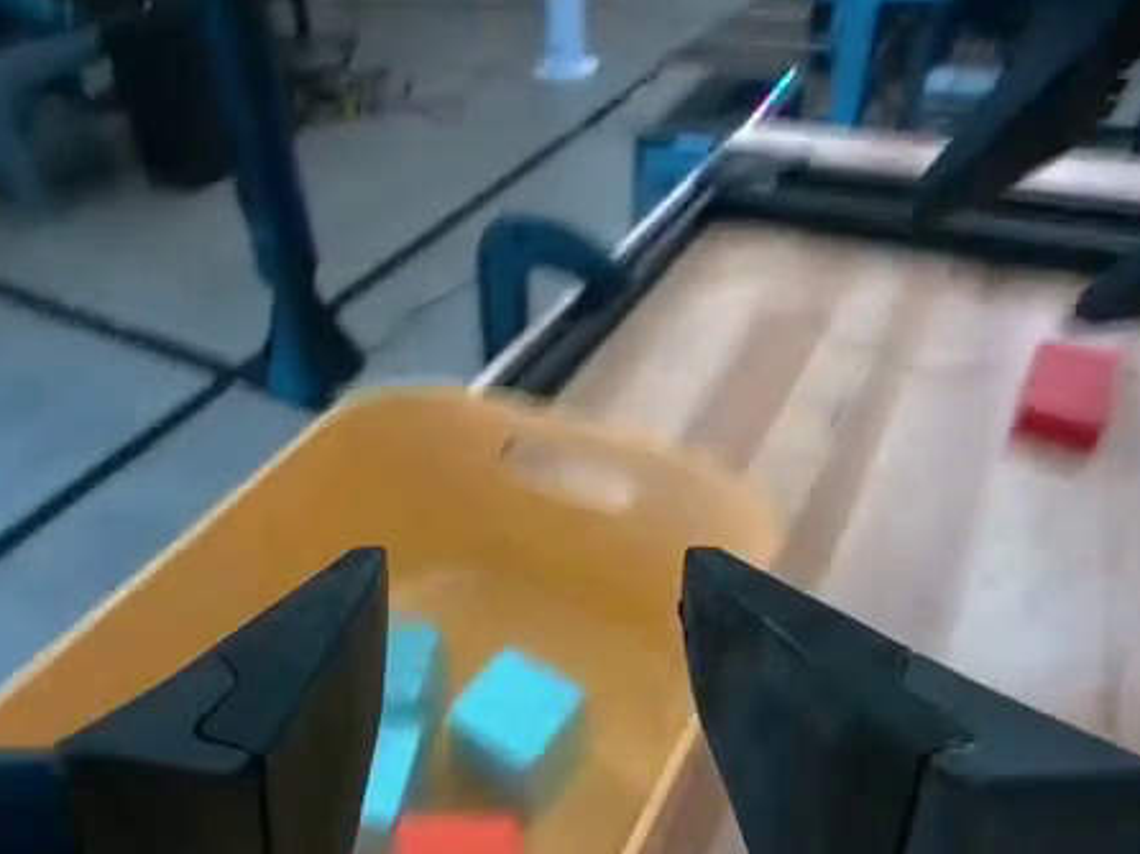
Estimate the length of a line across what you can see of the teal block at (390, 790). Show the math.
Actual span ~ 3.3 cm
Opposite edges: (379, 849), (405, 721)
Apparent span = sqrt((405 - 379)**2 + (849 - 721)**2) = 131 px
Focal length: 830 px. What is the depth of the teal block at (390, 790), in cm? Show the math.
Distance = focal length * actual span / apparent span = 830 * 3.3 / 131 = 20.9 cm
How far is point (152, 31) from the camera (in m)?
2.814
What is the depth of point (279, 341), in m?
1.936
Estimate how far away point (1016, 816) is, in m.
0.051
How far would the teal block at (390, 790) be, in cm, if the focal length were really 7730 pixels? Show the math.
Distance = focal length * actual span / apparent span = 7730 * 3.3 / 131 = 194.7 cm
